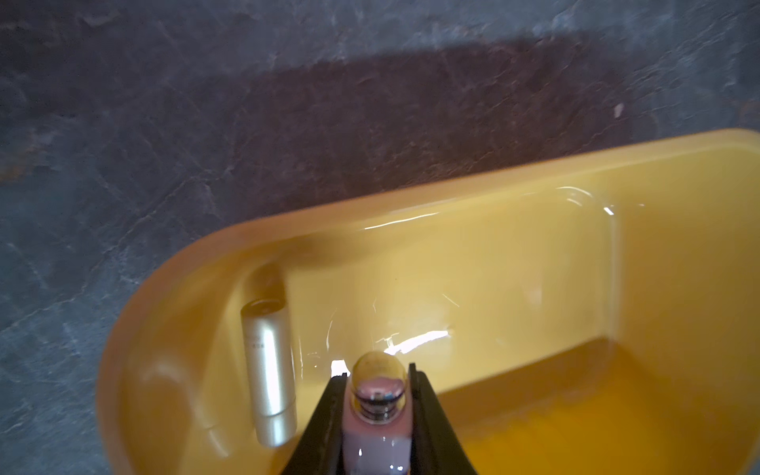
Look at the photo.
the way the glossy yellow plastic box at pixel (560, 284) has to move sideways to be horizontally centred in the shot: left.
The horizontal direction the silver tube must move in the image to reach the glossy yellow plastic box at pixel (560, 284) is right.
